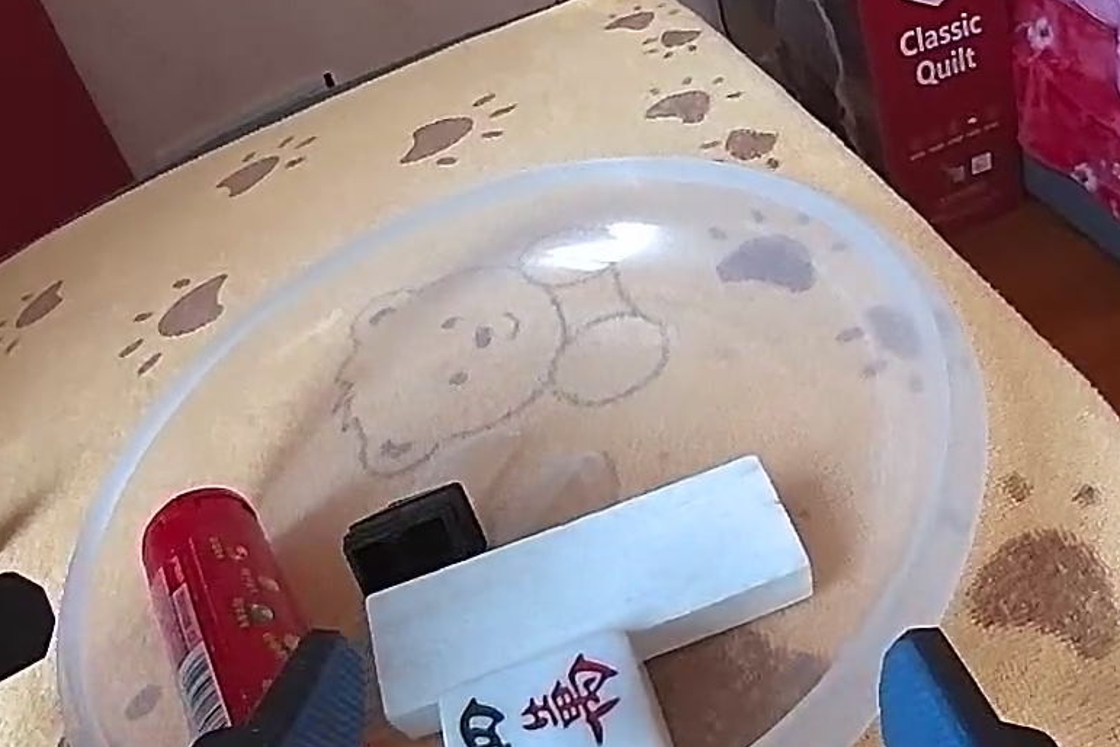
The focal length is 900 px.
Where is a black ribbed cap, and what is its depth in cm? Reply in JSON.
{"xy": [411, 529], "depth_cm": 18.8}
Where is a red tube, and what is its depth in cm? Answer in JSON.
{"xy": [209, 596], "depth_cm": 18.4}
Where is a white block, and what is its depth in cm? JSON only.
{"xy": [625, 571], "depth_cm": 17.6}
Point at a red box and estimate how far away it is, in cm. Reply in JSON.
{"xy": [885, 51], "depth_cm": 120.5}
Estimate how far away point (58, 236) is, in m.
0.52
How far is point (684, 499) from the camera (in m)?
0.18
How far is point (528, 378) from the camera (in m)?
0.26
